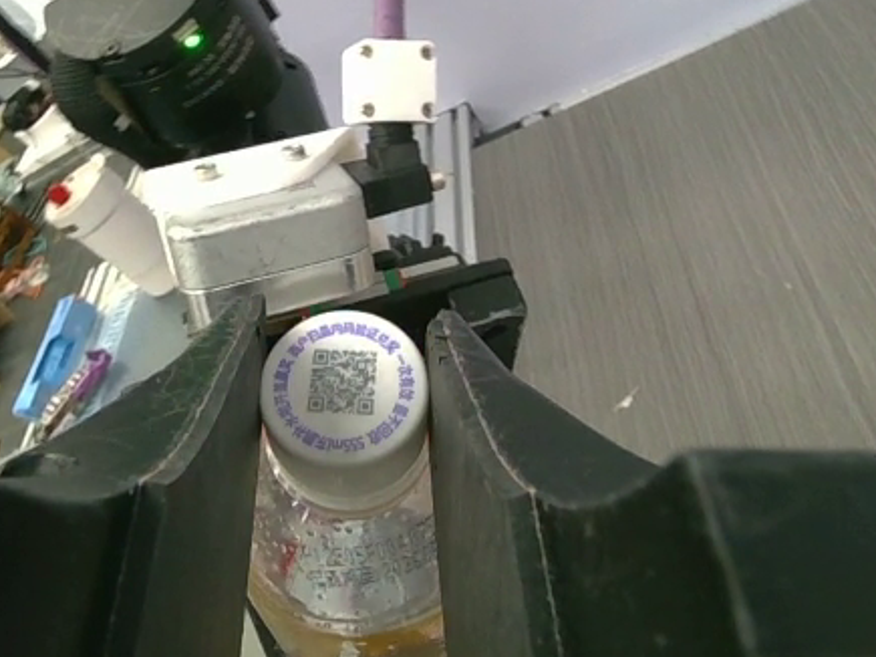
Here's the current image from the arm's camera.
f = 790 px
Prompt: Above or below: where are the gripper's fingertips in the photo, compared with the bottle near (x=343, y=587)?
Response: above

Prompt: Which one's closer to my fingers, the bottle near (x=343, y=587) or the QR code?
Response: the QR code

